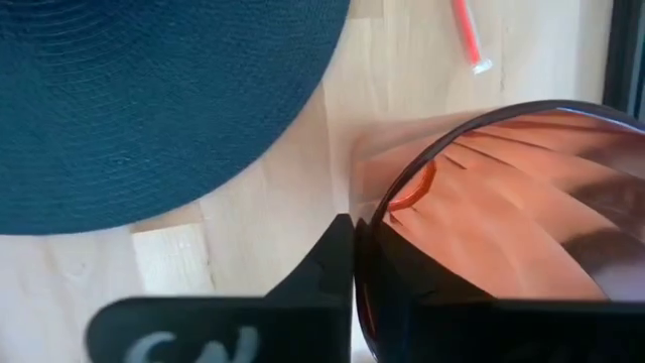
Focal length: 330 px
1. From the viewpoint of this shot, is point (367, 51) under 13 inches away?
yes
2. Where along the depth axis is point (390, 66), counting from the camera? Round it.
24 centimeters
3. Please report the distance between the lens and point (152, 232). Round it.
23 centimeters
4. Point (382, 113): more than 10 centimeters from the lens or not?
yes
